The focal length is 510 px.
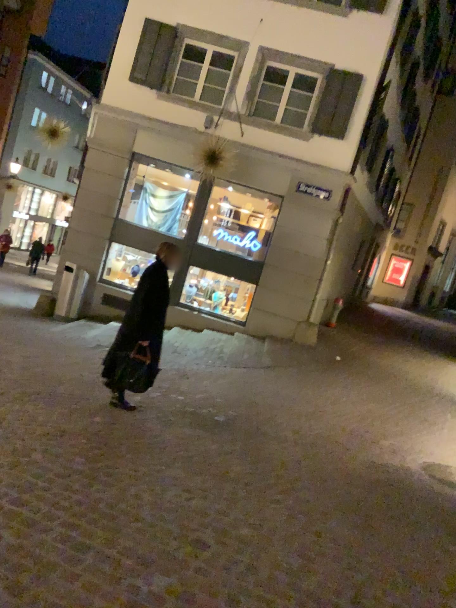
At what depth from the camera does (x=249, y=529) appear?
2822mm

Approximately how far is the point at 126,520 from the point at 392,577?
145 cm

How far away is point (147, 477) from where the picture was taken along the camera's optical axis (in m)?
3.19

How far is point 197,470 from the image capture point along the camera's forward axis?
3494 mm

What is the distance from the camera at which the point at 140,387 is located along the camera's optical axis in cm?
453

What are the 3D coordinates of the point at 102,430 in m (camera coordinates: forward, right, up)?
(3.85, -0.95, -1.01)

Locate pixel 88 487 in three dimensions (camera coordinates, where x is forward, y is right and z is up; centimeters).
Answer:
(289, -79, -108)

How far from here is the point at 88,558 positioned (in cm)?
223

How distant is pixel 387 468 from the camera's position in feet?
14.7

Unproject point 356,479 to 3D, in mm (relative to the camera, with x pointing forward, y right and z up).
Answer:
(4004, 1019, -1441)

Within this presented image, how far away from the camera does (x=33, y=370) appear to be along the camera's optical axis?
4930 mm

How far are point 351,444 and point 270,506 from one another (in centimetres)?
194

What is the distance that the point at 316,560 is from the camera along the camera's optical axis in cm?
267

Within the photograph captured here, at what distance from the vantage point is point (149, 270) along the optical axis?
4383 mm

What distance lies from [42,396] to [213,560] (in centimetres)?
243
